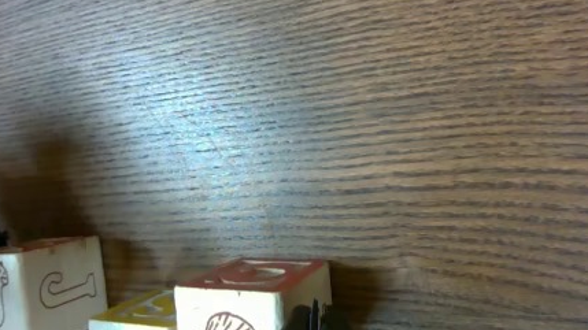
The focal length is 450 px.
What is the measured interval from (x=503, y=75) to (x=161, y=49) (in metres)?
0.102

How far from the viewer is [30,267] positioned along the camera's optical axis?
13.6cm

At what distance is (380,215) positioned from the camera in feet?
0.378

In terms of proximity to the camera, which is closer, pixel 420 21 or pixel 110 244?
pixel 420 21

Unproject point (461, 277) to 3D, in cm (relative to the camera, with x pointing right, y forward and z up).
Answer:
(4.1, 10.7, -2.8)

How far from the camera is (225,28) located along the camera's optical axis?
133 mm

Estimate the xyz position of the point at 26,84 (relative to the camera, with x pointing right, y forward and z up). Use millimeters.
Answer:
(-101, 172, 31)

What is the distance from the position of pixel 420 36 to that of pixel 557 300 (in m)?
0.070

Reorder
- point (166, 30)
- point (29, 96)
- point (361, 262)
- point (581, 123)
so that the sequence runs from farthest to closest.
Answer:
1. point (29, 96)
2. point (166, 30)
3. point (361, 262)
4. point (581, 123)

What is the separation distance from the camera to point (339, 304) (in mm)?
121

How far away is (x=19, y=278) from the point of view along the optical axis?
133mm

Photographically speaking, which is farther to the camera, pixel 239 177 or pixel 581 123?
pixel 239 177

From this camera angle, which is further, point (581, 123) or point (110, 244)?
point (110, 244)

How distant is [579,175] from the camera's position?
0.095 meters

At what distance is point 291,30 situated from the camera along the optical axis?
0.124 m

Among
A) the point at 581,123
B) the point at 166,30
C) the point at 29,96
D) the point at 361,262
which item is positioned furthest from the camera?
the point at 29,96

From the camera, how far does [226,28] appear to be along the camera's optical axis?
133 millimetres

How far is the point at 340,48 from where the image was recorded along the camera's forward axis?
0.118 m

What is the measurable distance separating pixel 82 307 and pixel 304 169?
3.49 inches

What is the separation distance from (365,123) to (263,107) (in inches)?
1.20

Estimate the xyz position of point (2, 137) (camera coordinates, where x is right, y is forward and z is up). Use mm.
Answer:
(-115, 180, 11)

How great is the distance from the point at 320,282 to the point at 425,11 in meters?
0.073
